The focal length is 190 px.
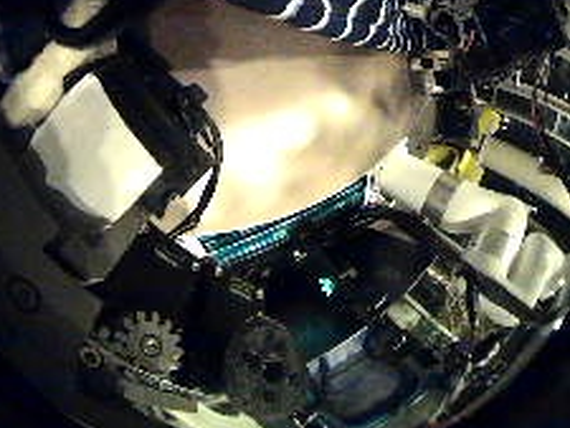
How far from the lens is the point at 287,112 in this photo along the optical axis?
148 millimetres

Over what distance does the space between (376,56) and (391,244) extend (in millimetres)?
374

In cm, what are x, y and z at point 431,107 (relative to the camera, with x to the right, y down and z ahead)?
(174.9, -101.8, 166.1)

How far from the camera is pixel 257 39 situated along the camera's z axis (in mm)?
96

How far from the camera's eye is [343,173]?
0.235 m

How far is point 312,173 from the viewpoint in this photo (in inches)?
8.23

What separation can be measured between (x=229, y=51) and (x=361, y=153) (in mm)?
196

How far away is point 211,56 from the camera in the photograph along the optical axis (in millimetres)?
92

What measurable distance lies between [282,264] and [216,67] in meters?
0.370

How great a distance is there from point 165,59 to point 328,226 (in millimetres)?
398

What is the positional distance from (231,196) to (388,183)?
31.7 centimetres

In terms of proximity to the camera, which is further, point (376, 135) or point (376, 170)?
point (376, 170)

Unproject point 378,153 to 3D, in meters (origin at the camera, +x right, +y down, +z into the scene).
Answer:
(0.135, -0.077, 0.251)

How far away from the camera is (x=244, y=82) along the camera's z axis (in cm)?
11.5

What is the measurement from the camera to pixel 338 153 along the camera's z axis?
20.9cm

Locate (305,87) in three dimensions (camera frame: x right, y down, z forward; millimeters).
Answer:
(20, -106, 139)

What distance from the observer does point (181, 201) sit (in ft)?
0.511

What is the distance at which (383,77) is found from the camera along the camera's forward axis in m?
0.173

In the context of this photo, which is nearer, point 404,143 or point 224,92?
point 224,92

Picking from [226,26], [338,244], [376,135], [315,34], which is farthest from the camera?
[338,244]

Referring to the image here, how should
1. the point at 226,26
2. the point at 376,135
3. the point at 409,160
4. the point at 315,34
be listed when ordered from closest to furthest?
the point at 226,26
the point at 315,34
the point at 376,135
the point at 409,160

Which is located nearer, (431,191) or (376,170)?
(431,191)

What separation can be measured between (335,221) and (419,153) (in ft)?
7.638
